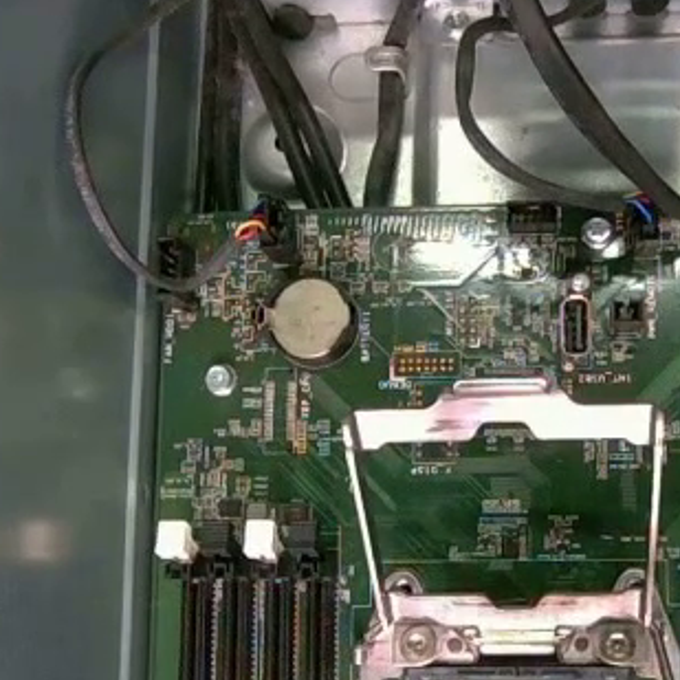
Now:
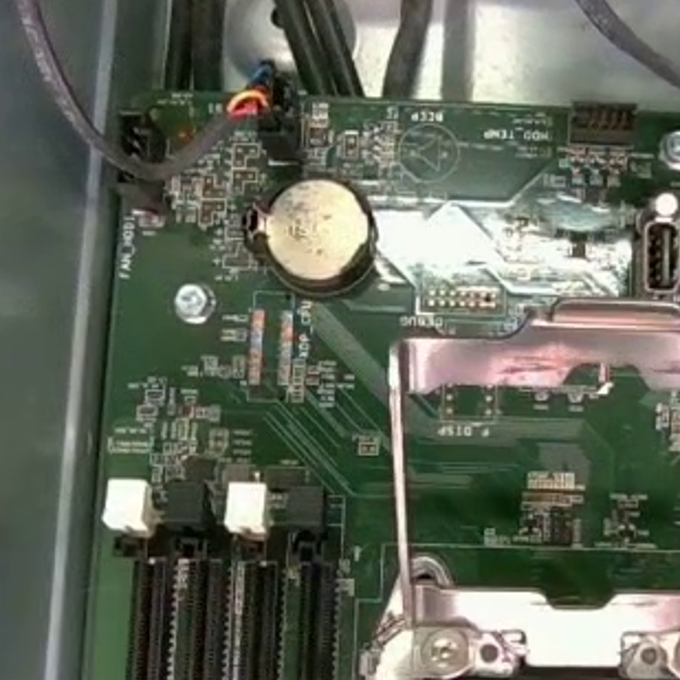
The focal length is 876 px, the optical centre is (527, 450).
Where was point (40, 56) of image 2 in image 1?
[95, 216]
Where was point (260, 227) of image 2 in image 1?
[266, 320]
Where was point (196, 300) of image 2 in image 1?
[222, 377]
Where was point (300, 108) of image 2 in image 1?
[295, 222]
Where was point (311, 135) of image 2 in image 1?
[305, 241]
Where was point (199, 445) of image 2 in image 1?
[228, 490]
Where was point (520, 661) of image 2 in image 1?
[478, 650]
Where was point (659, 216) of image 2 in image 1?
[573, 293]
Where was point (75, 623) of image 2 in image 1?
[141, 630]
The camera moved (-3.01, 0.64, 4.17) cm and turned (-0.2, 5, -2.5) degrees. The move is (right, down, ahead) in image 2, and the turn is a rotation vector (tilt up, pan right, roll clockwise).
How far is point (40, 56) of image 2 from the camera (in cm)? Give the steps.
In image 1: (95, 216)
Lens distortion: too large to triangulate
Estimated depth: about 13.5 cm
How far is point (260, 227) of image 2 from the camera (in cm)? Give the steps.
In image 1: (266, 320)
Lens distortion: small
With the camera's turn undone = (266, 320) rotated by (0.2, -5, 2.5) degrees = (186, 300)
Shift in x = 186 - 260 = -74 px
Pixels from centre = 186 - 527 = -341 px
Depth = (focal length * move right - pixels from centre * move ahead) / shift = (876 * (-3.01) - (-341) * 4.17) / (-74) = (-2636.76 - (-1421.97)) / (-74) = -1214.79 / (-74) = 16.4 cm
